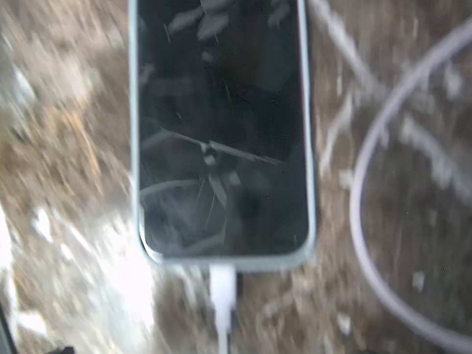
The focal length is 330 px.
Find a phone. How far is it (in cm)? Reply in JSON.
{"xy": [219, 55], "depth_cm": 14.3}
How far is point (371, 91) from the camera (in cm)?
14.2
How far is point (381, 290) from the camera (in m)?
0.13
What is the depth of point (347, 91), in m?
0.14
